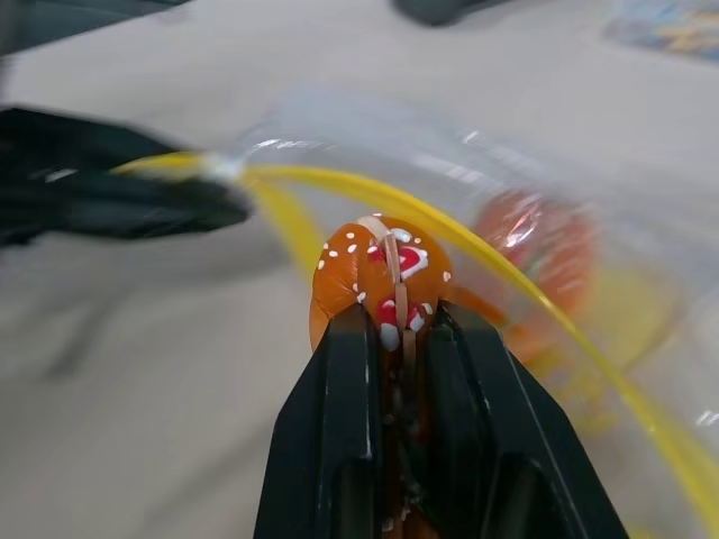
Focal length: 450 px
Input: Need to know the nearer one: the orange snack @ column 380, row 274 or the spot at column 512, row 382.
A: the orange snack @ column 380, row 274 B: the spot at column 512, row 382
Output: B
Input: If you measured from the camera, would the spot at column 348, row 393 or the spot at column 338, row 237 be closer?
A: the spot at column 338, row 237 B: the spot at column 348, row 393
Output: B
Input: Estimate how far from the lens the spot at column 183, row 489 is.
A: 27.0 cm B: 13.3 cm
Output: B
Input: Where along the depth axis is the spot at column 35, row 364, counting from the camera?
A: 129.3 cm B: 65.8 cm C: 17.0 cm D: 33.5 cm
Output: C
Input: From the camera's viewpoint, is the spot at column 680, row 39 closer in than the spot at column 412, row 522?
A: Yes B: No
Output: B
